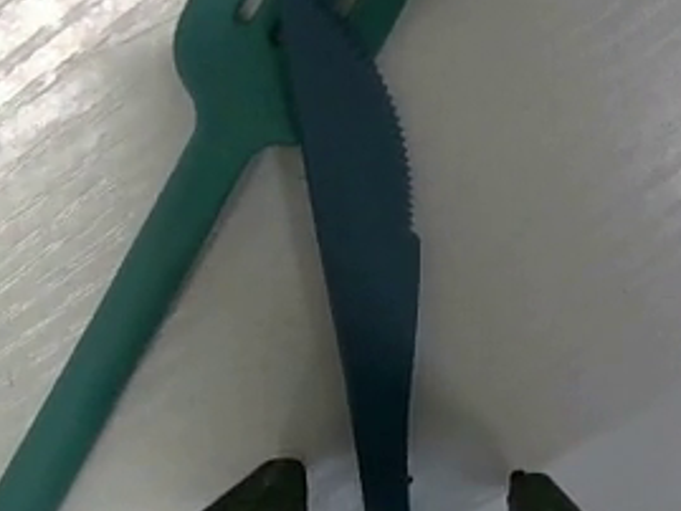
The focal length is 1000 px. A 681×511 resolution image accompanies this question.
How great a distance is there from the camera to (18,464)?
144 millimetres

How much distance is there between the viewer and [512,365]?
145 millimetres

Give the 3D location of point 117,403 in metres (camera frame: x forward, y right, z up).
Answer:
(0.143, -0.031, -0.021)

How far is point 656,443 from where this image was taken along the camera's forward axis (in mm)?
150

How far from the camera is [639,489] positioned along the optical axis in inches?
6.01

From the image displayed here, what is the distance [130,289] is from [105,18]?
0.112 feet

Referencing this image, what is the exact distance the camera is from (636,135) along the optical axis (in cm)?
13.4

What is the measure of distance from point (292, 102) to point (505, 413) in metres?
0.056

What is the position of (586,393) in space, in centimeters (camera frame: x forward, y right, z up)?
(14.7, 3.7, -2.1)

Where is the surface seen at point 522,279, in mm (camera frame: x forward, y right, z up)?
(140, 26, -3)

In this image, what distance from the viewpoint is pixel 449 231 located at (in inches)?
5.41

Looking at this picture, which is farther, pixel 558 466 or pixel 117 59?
pixel 558 466

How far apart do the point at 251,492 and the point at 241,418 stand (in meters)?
0.019

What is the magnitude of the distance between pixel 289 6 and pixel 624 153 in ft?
0.158

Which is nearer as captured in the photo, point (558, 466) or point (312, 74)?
point (312, 74)

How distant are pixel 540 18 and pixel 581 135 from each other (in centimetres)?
1.6

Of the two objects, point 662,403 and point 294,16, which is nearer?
point 294,16

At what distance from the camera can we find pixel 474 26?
129mm

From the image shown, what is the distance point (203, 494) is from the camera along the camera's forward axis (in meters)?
0.149

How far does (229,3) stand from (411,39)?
23 mm

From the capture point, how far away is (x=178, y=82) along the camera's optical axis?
12.9 centimetres
